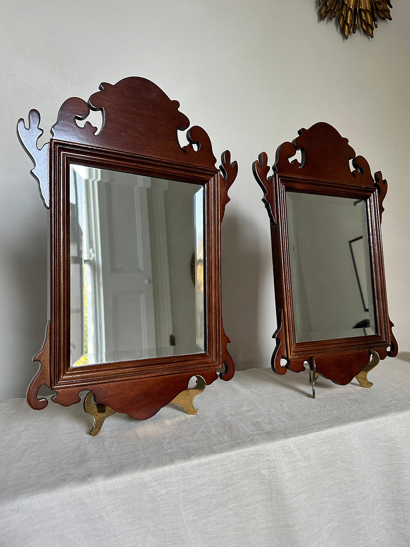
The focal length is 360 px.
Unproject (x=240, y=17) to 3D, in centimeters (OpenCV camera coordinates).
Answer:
(13, -91, 130)

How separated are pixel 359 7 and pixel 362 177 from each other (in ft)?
3.06

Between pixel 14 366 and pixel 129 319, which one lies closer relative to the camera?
pixel 129 319

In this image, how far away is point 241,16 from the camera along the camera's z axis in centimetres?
130

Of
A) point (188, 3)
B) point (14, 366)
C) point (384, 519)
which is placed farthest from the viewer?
point (188, 3)

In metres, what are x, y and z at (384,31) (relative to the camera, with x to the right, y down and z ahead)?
(0.77, -1.04, 1.56)

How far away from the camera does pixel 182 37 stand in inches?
47.6

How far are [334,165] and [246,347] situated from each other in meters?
0.64

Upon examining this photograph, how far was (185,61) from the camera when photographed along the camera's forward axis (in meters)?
1.21

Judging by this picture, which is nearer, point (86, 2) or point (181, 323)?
point (181, 323)

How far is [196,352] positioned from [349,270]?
1.62ft

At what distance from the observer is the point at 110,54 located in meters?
1.11

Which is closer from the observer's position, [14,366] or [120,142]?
[120,142]

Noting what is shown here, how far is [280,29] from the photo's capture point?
1.37 meters

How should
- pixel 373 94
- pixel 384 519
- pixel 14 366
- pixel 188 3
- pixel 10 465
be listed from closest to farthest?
pixel 10 465 < pixel 384 519 < pixel 14 366 < pixel 188 3 < pixel 373 94

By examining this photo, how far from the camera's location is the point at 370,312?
3.32ft

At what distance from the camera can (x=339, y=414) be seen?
788 millimetres

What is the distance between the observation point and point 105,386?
2.31 feet

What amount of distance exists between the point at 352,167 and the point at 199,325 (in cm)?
97

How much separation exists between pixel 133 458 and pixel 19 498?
0.17m

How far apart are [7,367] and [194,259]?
23.4 inches

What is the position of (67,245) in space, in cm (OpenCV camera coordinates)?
(-26, -5, 70)

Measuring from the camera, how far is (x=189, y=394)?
806 mm
